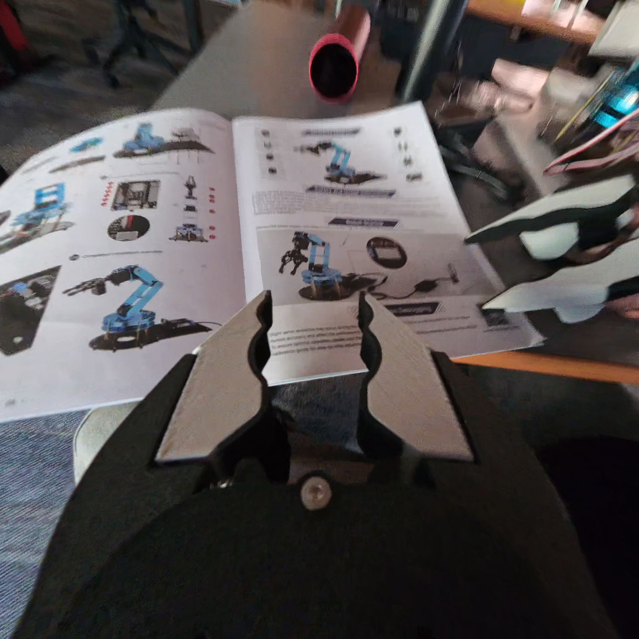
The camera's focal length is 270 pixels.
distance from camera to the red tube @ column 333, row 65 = 14 inches
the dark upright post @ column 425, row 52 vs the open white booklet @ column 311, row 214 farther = The dark upright post
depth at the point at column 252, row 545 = 2 inches
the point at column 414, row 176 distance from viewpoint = 11 inches
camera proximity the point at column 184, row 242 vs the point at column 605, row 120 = The point at column 184, row 242
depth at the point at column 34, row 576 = 22 inches
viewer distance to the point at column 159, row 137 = 9 inches
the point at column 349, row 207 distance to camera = 9 inches
